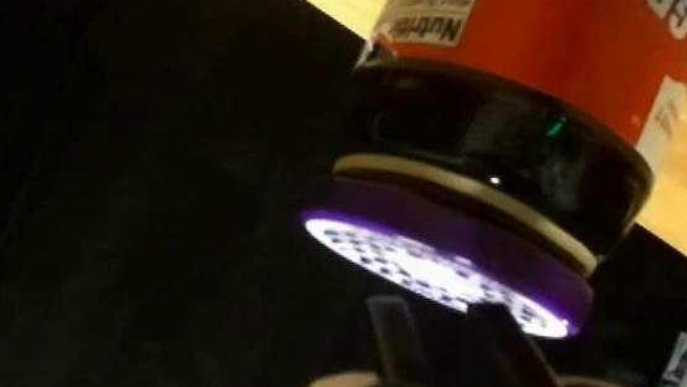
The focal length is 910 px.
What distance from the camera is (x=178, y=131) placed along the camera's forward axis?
874 millimetres

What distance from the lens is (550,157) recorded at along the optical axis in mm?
175

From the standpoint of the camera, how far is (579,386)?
0.135 m

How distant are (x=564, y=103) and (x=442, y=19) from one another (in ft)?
0.093

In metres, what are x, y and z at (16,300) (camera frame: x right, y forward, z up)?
(-0.292, 0.791, -0.095)

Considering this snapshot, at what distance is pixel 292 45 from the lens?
0.936m

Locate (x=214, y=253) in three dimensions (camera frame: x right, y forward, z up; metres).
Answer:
(-0.128, 0.888, -0.059)

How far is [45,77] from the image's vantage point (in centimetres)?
81.4

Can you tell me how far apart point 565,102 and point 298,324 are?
781 millimetres

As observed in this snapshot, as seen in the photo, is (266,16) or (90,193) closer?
(90,193)

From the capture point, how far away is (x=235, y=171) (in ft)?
2.971

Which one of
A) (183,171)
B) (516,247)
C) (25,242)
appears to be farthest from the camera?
(183,171)

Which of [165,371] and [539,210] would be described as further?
[165,371]

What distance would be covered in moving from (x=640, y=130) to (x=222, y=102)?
743mm

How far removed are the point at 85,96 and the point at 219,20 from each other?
0.155 meters

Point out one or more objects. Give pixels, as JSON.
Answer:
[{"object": "thin tan band", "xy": [466, 188]}]

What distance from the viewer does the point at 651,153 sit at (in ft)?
0.613

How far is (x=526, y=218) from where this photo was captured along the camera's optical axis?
17.5 centimetres
